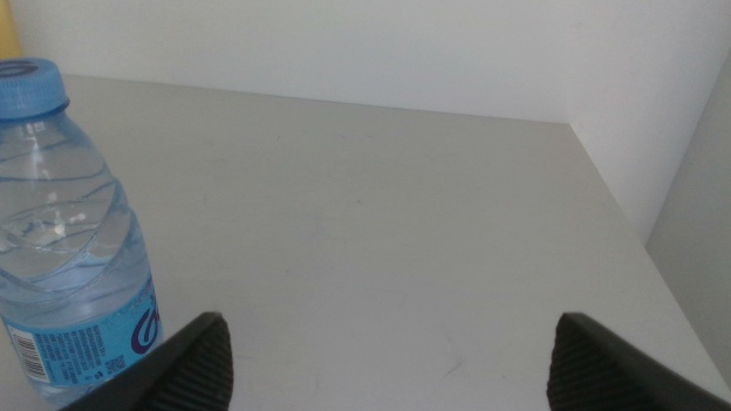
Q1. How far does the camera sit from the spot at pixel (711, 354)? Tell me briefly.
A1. The spot at pixel (711, 354) has a depth from the camera of 0.563 m.

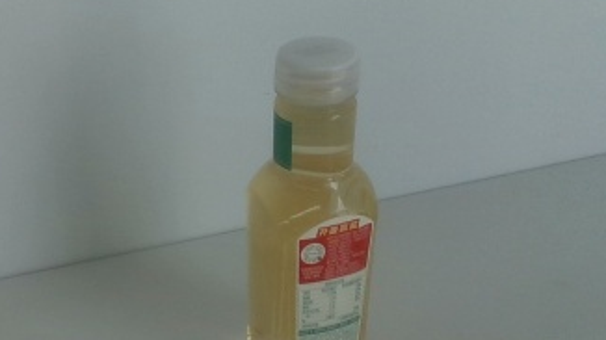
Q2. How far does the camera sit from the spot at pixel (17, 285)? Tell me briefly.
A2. The spot at pixel (17, 285) has a depth from the camera of 0.554 m.

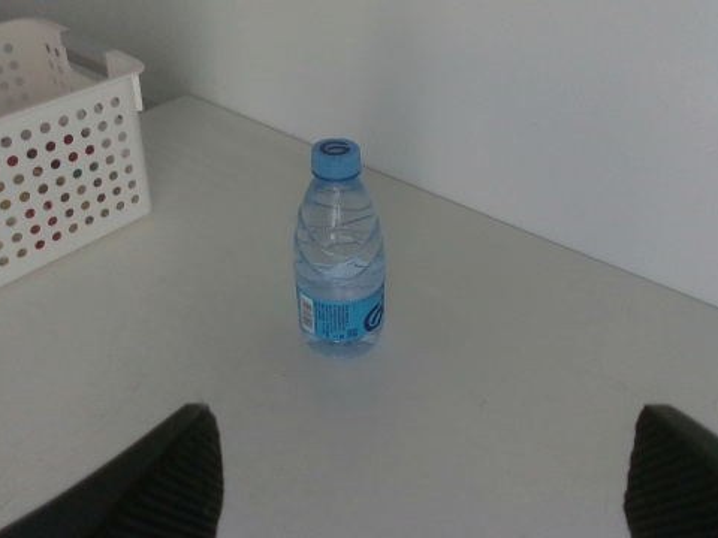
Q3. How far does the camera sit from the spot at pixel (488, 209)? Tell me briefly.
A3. The spot at pixel (488, 209) has a depth from the camera of 0.653 m.

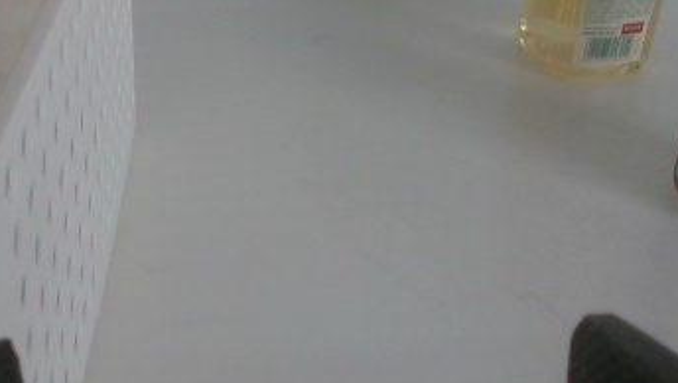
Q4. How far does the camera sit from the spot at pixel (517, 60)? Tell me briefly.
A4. The spot at pixel (517, 60) has a depth from the camera of 0.499 m.

